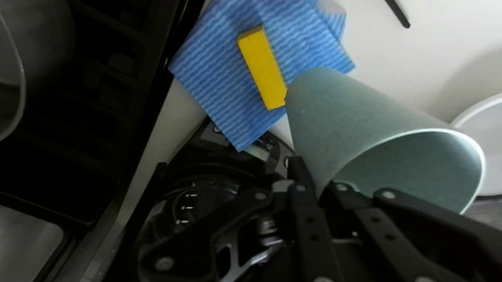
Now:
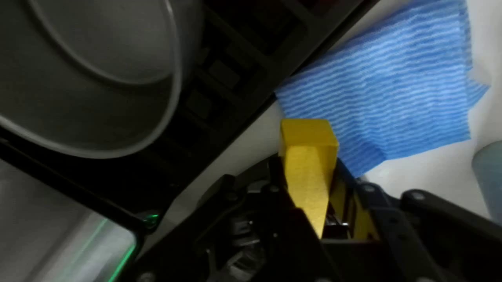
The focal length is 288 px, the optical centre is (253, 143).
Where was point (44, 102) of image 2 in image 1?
out of view
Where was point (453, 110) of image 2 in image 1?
[325, 43]
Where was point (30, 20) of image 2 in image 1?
out of view
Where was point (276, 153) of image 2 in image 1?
[198, 130]
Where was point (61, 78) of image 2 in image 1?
out of view
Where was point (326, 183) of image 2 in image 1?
moved
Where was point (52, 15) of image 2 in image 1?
out of view
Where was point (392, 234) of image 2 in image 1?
on the gripper
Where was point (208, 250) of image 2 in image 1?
on the gripper
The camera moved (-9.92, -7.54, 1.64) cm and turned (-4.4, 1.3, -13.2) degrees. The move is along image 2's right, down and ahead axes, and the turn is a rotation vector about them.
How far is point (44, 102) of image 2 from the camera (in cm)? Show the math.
Same point in image 1: out of view, so can't triangulate
Estimated depth ≈ 25.2 cm
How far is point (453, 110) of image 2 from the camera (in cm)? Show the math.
Same point in image 1: (325, 43)
Lens distortion: small
Without the rotation = (325, 43) rotated by (4.4, -1.3, 13.2) degrees = (344, 37)
Parallax in x = 344 − 453 = -109 px
Pixels from centre = 344 − 253 = 91 px
Depth = (focal length × move right − pixels from centre × move ahead) / parallax = (288 × (-9.92) − 91 × 1.64) / (-109) = (-2856.96 − 149.24) / (-109) = -3006.2 / (-109) = 27.6 cm
